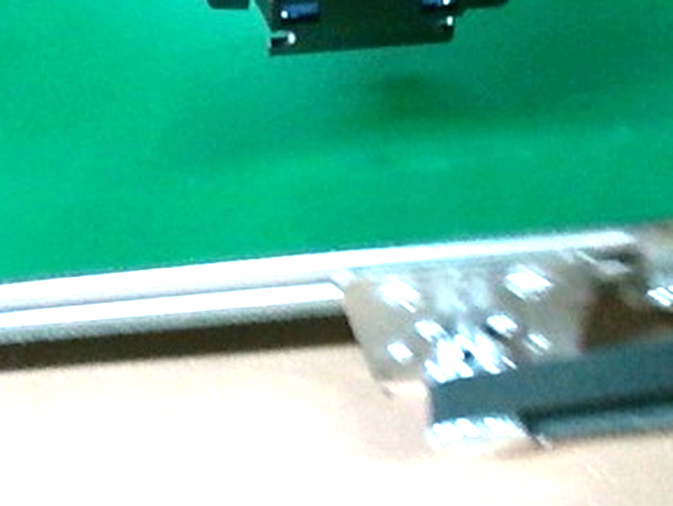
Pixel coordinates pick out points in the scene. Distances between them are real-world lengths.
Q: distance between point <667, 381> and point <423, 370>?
Best guess: 2.5 in.
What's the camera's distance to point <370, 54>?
7.6 in, roughly.
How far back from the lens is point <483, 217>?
I'd estimate 6.7 in.
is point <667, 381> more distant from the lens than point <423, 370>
no
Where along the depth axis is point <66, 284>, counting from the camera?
It's 7.1 in away.
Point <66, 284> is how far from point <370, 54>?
Straight line: 3.1 in.
